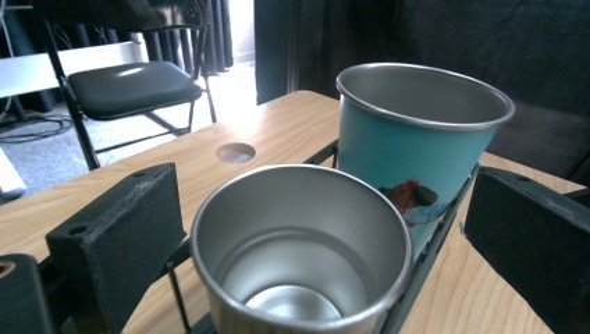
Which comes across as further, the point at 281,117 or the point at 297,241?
the point at 281,117

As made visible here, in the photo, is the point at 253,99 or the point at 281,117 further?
the point at 253,99

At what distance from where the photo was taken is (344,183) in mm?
138

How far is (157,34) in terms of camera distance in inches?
73.09

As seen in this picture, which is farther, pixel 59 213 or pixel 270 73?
pixel 270 73

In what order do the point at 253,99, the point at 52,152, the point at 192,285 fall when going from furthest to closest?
the point at 253,99 > the point at 52,152 > the point at 192,285

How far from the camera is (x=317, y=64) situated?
153.2cm

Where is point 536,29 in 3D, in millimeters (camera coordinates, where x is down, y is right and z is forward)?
(-416, 740, 911)

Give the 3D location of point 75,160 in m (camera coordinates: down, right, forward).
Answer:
(-0.026, -0.990, 1.359)

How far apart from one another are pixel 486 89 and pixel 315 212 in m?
0.111

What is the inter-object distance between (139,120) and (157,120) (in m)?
0.109

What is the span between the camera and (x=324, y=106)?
52.5 cm

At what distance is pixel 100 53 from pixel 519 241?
1.824 metres

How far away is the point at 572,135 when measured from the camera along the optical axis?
952mm

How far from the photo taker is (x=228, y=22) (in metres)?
2.203

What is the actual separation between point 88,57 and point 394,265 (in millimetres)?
1789

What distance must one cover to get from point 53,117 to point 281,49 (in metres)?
1.343

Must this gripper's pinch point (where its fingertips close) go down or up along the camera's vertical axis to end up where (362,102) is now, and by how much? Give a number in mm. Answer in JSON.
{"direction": "up", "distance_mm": 35}

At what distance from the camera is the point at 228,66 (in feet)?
7.824

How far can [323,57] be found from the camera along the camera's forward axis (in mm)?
1502

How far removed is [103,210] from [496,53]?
124.4 cm

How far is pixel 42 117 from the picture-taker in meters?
1.641

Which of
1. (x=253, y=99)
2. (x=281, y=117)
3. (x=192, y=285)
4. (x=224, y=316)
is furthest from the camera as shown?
(x=253, y=99)

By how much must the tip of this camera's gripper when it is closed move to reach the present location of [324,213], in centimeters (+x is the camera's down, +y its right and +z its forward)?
(1.6, 0.5, 3.6)

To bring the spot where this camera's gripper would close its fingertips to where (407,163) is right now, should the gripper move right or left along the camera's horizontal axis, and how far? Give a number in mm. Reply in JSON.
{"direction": "right", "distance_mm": 41}

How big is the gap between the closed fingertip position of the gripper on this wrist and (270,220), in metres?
0.048

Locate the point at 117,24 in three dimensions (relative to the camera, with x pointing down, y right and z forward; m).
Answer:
(-0.377, -0.466, 0.791)
